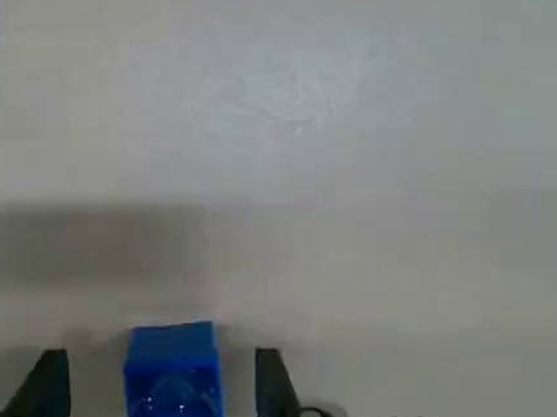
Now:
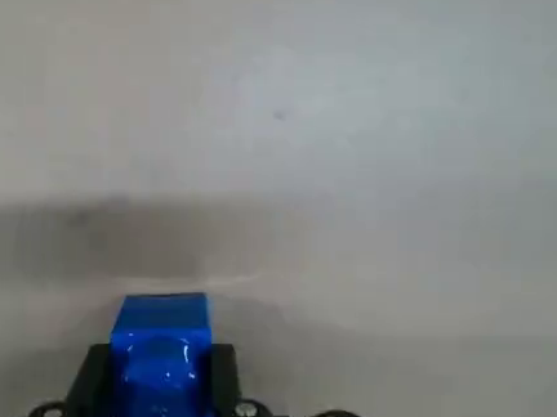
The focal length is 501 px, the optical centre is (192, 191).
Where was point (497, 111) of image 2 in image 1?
[194, 31]
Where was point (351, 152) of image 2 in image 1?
[46, 70]
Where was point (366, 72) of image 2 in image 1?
out of view
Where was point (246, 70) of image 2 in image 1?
out of view
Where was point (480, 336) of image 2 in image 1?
[179, 262]
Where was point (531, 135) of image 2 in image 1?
[229, 57]
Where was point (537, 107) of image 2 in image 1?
[234, 28]
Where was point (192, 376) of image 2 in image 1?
moved
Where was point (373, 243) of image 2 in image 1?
[69, 165]
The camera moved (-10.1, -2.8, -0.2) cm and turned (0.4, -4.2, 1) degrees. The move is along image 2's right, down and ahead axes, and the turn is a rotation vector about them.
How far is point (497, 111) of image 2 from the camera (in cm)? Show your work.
Match in image 1: (194, 31)
Lens distortion: small
Without the rotation = (194, 31) rotated by (-0.4, 4.2, -1) degrees = (228, 34)
Parallax in x = 228 - 497 = -269 px
Pixels from centre = 228 - 192 = 36 px
Depth = (focal length × move right - pixels from centre × move ahead) / parallax = (501 × (-10.1) - 36 × (-0.2)) / (-269) = (-5060.1 - (-7.2)) / (-269) = -5052.9 / (-269) = 18.8 cm
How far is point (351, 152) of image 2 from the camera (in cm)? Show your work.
Match in image 1: (46, 70)
Lens distortion: small
Without the rotation = (46, 70) rotated by (-0.4, 4.2, -1) degrees = (83, 78)
Parallax in x = 83 - 351 = -268 px
Pixels from centre = 83 - 192 = -109 px
Depth = (focal length × move right - pixels from centre × move ahead) / parallax = (501 × (-10.1) - (-109) × (-0.2)) / (-268) = (-5060.1 - 21.8) / (-268) = -5081.9 / (-268) = 19.0 cm
